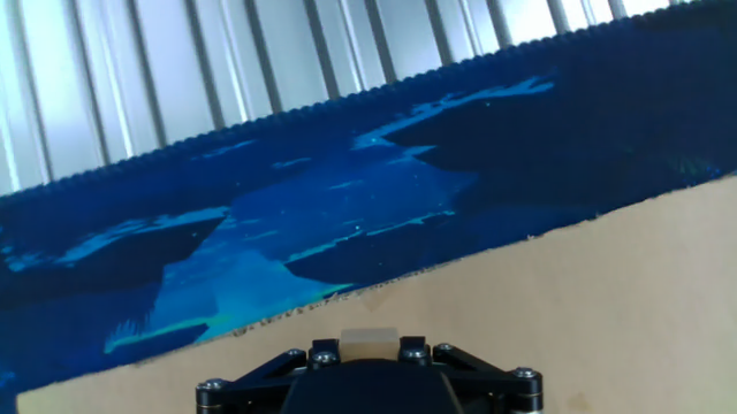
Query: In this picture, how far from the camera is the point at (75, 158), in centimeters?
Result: about 34.5 cm
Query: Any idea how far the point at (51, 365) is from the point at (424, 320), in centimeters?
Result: about 24.0 cm
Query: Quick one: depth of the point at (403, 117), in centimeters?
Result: about 34.5 cm
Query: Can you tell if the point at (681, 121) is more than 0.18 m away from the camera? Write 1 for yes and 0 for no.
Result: 1
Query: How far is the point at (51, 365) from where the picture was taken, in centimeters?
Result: about 33.3 cm
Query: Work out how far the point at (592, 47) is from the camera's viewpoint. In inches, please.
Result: about 13.7 in
